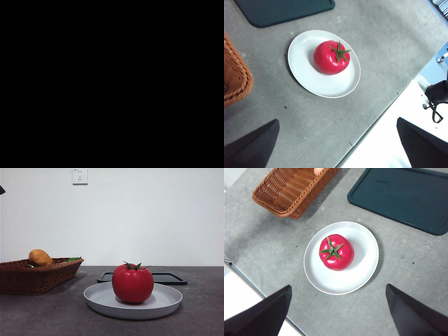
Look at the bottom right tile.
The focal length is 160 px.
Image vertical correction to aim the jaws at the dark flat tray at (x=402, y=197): Up.
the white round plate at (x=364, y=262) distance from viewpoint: 36.3 centimeters.
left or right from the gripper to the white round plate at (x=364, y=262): Right.
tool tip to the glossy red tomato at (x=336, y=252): 20.3 centimeters.
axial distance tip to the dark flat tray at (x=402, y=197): 31.5 centimeters.
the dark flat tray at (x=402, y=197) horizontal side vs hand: Right.
